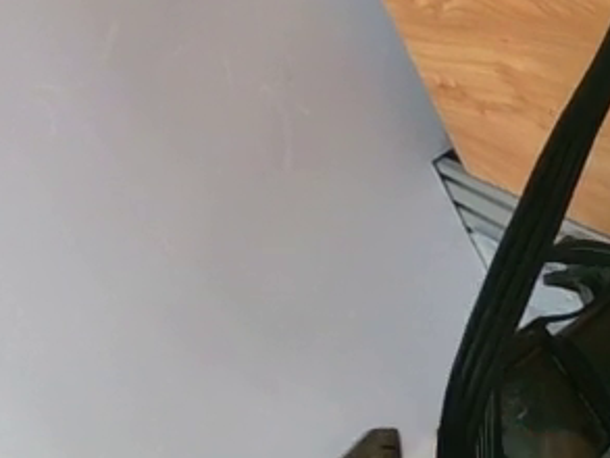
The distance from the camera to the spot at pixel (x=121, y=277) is 75.3cm.
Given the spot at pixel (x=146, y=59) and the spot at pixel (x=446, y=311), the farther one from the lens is the spot at pixel (x=446, y=311).
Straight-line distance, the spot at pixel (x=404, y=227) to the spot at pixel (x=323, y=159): 9.9cm.
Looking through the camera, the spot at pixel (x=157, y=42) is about 71.3cm away.
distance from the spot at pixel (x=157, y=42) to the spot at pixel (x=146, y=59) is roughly 1.5cm
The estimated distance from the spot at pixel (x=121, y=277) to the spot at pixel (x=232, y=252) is 8.9cm.
